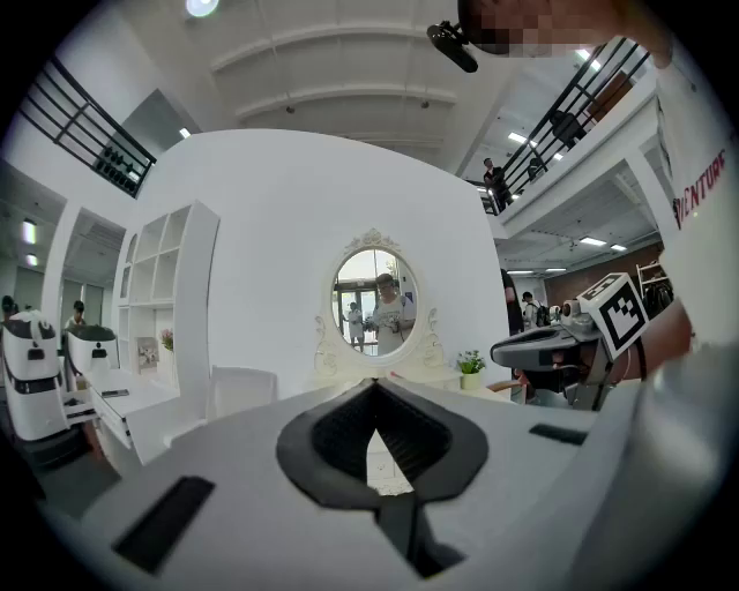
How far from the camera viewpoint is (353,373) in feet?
2.734

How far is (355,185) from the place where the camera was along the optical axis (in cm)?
101.3

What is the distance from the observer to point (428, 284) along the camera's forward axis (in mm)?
918

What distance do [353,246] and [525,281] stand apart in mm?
5745

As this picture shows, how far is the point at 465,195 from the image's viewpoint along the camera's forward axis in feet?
3.522

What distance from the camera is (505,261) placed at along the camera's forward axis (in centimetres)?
397.3

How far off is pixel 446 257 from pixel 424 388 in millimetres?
995

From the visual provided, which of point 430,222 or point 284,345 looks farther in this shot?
point 430,222

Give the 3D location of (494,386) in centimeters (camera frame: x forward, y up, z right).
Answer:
(82.2, -53.6, 72.3)

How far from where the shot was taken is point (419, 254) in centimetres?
94.5

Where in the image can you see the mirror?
(375, 299)

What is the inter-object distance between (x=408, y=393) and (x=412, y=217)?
1.064 meters

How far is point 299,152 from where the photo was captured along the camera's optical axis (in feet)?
3.520

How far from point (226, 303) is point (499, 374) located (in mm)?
1730

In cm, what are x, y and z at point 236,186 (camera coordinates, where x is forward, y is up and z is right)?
(102.6, 83.9, -104.1)

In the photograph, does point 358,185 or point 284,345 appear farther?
point 358,185

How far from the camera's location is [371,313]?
92.4 cm
